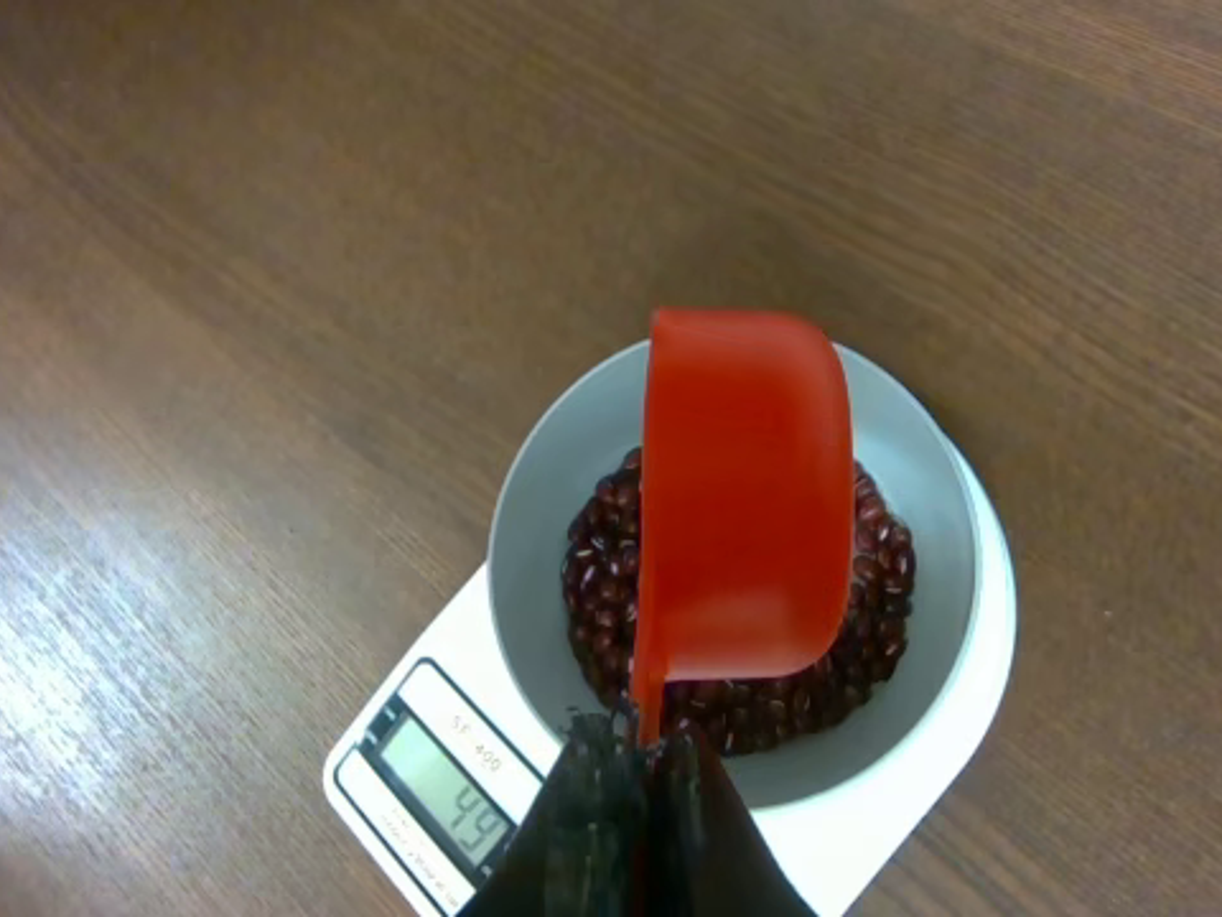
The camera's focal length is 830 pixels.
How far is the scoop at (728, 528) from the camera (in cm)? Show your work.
Actual span ≈ 2.7 cm
Edge pixels: (642, 524), (850, 534)
Span in pixels = √((850 - 642)² + (534 - 524)²) = 208 px
Depth = focal length · actual span / span in pixels = 830 · 2.7 / 208 = 10.8 cm
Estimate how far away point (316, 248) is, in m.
0.37
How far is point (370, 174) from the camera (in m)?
0.37
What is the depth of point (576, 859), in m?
0.06
